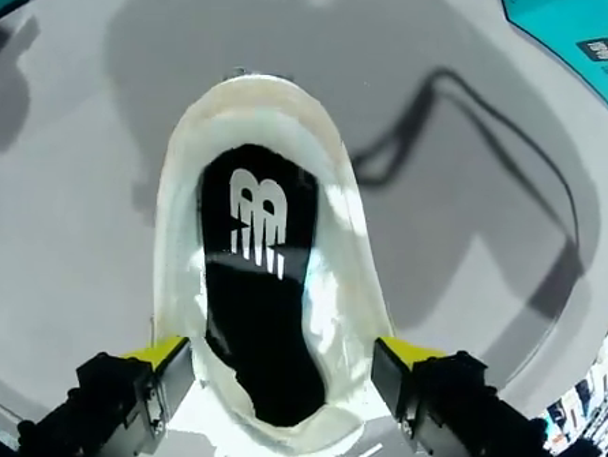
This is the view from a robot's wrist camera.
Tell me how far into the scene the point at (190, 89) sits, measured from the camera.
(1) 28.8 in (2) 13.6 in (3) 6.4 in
(3)
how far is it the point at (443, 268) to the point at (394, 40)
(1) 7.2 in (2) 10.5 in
(1)
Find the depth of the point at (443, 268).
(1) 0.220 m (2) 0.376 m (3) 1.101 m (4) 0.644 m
(1)
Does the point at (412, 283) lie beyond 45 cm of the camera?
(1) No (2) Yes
(1)
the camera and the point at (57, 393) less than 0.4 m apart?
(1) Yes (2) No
(1)
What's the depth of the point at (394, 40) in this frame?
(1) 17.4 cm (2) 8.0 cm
(1)
